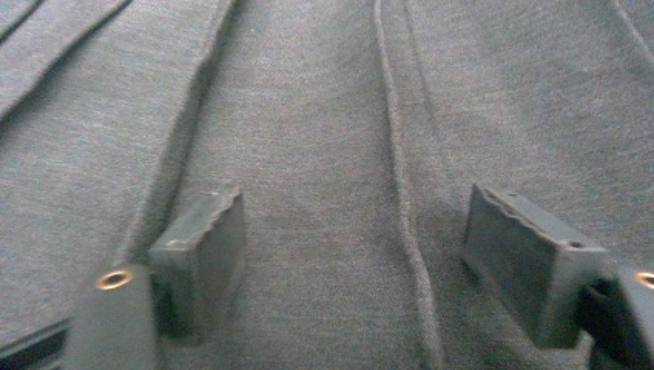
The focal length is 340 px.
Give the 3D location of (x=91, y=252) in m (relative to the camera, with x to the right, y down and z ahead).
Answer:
(-0.077, 0.022, 0.110)

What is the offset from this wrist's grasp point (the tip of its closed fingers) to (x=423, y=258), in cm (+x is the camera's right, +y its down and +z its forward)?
(2.0, 1.5, -1.4)

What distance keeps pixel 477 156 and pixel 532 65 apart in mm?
64

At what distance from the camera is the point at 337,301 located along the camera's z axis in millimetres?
95

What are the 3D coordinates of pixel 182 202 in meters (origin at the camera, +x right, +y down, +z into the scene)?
(-0.055, 0.007, 0.129)

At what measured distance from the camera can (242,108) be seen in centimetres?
16.2

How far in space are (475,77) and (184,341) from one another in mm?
156

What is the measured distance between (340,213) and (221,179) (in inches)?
1.98

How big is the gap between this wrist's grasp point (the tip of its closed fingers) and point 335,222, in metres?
0.009

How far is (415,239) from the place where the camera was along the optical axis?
10.3 cm

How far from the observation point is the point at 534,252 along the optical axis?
0.231 ft

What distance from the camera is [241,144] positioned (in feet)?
0.480

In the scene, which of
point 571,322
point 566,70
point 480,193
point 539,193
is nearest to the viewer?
point 571,322

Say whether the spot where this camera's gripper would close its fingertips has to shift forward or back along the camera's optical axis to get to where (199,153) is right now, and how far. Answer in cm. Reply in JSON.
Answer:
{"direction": "forward", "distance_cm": 3.3}

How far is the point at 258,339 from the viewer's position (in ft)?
0.294

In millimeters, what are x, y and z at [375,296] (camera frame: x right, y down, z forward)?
(14, 32, 94)

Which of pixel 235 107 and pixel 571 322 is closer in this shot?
pixel 571 322

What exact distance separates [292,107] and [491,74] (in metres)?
0.095

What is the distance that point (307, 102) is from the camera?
162 millimetres

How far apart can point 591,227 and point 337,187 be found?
0.262ft

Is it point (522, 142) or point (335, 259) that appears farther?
point (522, 142)

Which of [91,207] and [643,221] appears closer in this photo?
[643,221]

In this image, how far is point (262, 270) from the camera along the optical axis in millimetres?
101

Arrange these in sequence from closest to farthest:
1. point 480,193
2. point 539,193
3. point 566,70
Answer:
point 480,193 → point 539,193 → point 566,70

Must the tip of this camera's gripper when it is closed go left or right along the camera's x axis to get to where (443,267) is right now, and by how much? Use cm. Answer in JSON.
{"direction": "right", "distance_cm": 2.5}

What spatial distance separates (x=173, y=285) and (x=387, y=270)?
0.058 m

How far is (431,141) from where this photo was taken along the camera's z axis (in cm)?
13.1
